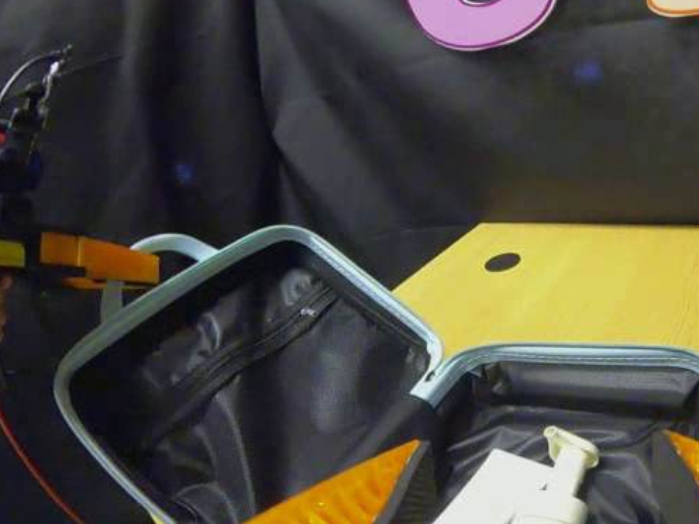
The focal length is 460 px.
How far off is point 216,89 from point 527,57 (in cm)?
62.0

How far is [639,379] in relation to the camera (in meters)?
0.277

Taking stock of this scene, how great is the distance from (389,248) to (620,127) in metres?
0.573

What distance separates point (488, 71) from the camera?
59.8cm

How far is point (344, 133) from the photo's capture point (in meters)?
0.882

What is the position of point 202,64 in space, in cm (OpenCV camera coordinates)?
(-34.5, -43.2, 82.0)

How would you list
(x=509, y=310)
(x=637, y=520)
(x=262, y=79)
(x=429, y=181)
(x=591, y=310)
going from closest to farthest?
(x=637, y=520) < (x=591, y=310) < (x=509, y=310) < (x=429, y=181) < (x=262, y=79)

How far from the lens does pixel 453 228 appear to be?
82.9cm

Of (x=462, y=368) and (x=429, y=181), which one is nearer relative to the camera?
(x=462, y=368)

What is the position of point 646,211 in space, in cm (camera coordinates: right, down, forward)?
(42.0, -8.5, 54.3)

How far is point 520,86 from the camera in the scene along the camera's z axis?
1.884 feet

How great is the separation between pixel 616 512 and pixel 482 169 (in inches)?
24.00

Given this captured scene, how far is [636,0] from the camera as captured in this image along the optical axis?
15.29 inches

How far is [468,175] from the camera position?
0.732 meters

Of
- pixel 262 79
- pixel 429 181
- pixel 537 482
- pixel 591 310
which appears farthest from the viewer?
pixel 262 79

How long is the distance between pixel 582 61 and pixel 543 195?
0.252 meters

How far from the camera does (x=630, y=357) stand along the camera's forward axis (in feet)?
0.944

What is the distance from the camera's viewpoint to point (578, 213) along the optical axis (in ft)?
2.060

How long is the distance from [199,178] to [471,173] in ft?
1.779

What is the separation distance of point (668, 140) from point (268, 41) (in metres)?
0.834

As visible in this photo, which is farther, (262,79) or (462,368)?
(262,79)

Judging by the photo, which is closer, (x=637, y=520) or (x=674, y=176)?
(x=637, y=520)

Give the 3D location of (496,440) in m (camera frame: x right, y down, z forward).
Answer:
(0.115, 0.177, 0.351)
